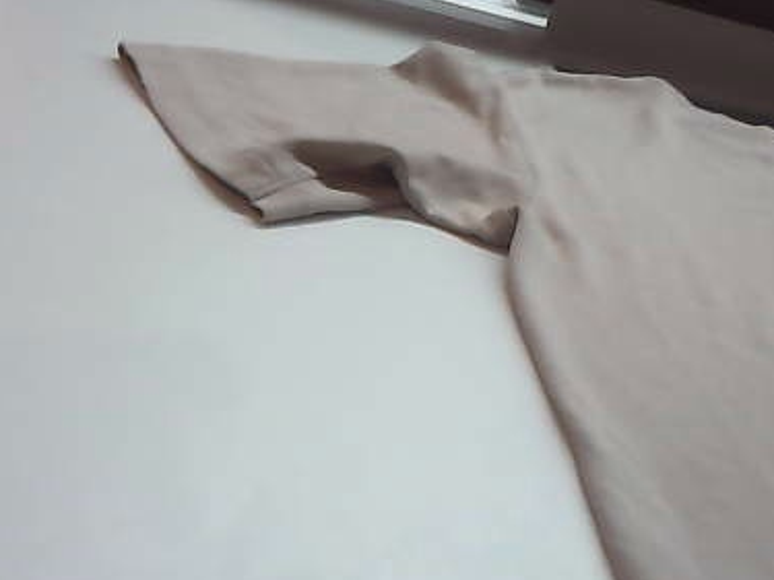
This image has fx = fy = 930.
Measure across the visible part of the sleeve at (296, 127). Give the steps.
True span ≈ 20.3 cm
Edges: (155, 112), (514, 150)
Apparent span = √((514 − 155)² + (150 − 112)²) = 361 px
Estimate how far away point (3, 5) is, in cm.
52.9
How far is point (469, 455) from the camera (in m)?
0.331
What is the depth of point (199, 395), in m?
0.318
